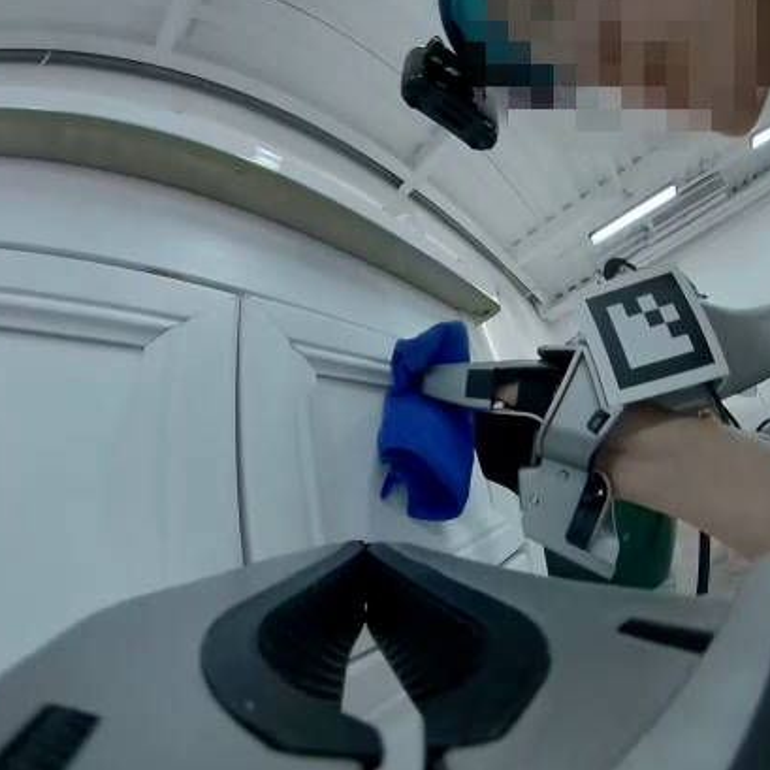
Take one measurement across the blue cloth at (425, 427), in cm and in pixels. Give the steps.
Physical size ≈ 13.9 cm
Edge pixels: (425, 332), (425, 518)
Size in the image = 518 − 332 = 186 px
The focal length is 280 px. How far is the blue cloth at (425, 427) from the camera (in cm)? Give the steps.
Distance = focal length × physical size ÷ size in the image = 280 × 13.9 ÷ 186 = 20.9 cm
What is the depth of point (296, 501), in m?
0.152
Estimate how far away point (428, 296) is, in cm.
33.8
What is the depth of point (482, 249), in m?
2.608
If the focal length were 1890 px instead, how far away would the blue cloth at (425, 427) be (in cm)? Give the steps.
Distance = focal length × physical size ÷ size in the image = 1890 × 13.9 ÷ 186 = 141.2 cm
